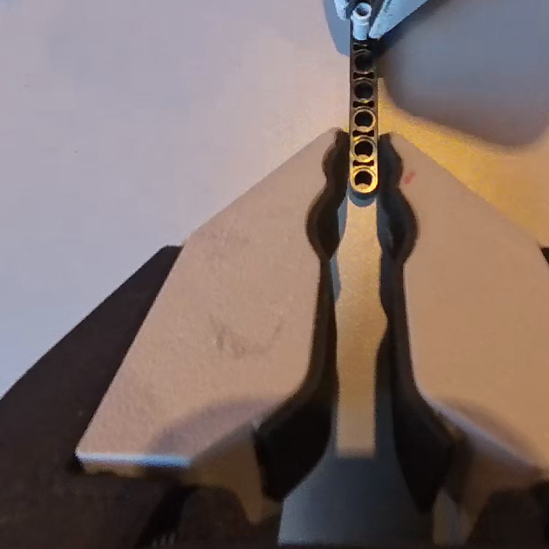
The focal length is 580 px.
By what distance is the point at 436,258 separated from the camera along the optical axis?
91 mm

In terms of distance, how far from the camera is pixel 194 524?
64 millimetres

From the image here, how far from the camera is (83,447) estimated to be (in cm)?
7.4

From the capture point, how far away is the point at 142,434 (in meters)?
0.07

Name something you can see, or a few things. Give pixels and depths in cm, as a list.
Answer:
- table (51,101): 16.4 cm
- thin black beam (363,109): 14.3 cm

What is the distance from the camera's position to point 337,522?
143mm

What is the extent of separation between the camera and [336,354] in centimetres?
14.0
